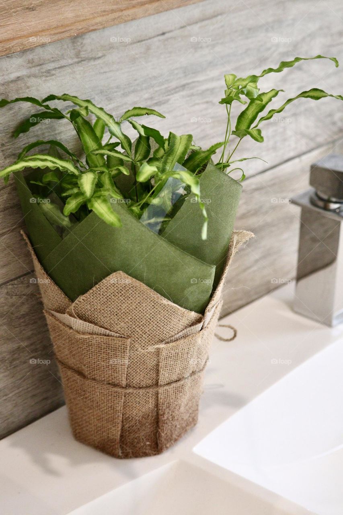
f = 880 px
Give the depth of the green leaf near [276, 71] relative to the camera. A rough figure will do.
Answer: 650 millimeters
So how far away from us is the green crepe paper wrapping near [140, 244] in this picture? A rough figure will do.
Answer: 611 millimeters
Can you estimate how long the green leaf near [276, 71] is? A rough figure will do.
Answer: 80 millimeters
